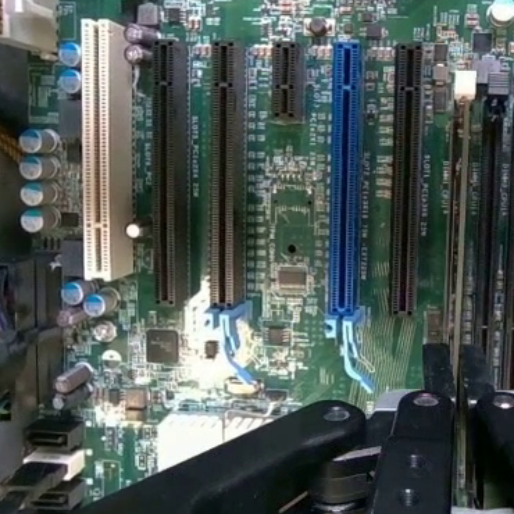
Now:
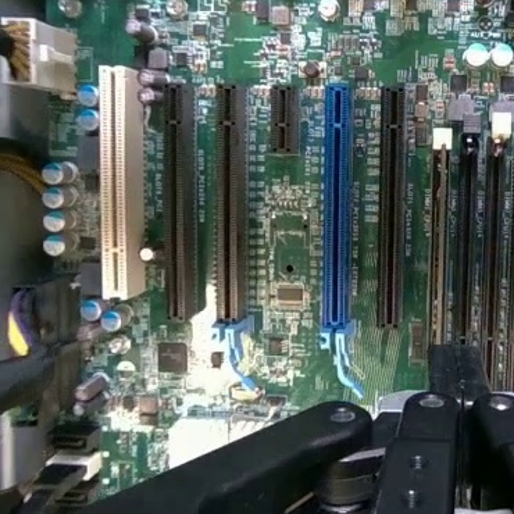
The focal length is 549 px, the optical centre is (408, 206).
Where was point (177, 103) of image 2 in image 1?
[167, 62]
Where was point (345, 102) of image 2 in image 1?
[355, 61]
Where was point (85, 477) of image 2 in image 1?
[66, 477]
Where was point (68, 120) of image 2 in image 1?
[49, 83]
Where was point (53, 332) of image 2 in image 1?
[29, 317]
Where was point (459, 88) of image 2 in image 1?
[482, 48]
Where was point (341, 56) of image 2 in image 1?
[350, 12]
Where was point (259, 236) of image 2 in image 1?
[258, 213]
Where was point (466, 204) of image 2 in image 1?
[489, 178]
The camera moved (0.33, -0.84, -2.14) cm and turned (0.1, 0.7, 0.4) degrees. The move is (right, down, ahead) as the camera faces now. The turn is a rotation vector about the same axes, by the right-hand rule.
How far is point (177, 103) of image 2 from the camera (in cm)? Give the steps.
Same point in image 1: (167, 62)
Lens distortion: small
Without the rotation = (167, 62) rotated by (-0.1, -0.7, -0.4) degrees = (158, 64)
Parallax in y = 64 − 103 = -39 px
Pixels from centre = 64 − 206 = -142 px
Depth = (focal length × move down − pixels from centre × move ahead) / parallax = (549 × (-0.84) − (-142) × (-2.14)) / (-39) = (-461.16 − 303.88) / (-39) = -765.04 / (-39) = 19.6 cm
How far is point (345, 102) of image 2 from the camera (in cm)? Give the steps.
Same point in image 1: (355, 61)
Lens distortion: small
Without the rotation = (355, 61) rotated by (-0.1, -0.7, -0.4) degrees = (347, 62)
Parallax in y = 62 − 102 = -40 px
Pixels from centre = 62 − 206 = -144 px
Depth = (focal length × move down − pixels from centre × move ahead) / parallax = (549 × (-0.84) − (-144) × (-2.14)) / (-40) = (-461.16 − 308.16) / (-40) = -769.32 / (-40) = 19.2 cm
